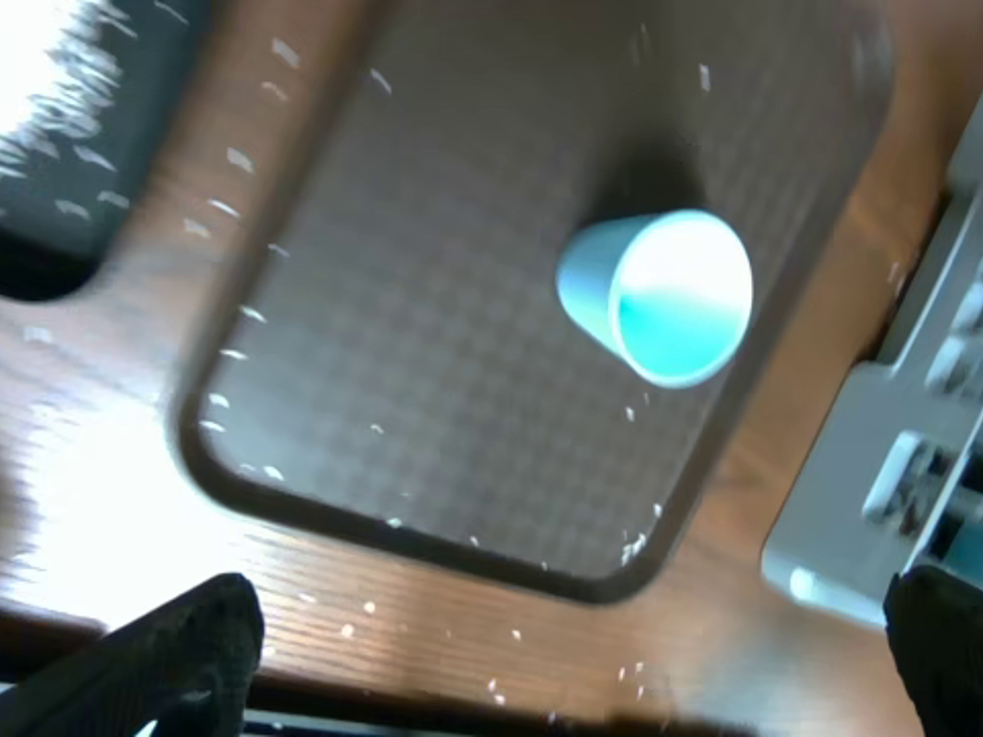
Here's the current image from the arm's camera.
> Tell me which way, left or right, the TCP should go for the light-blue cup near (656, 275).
Confirmed: right.
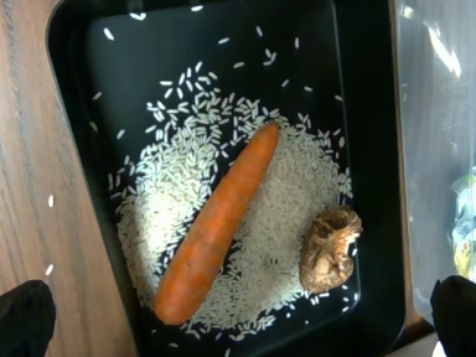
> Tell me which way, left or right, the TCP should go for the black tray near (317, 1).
Confirmed: right.
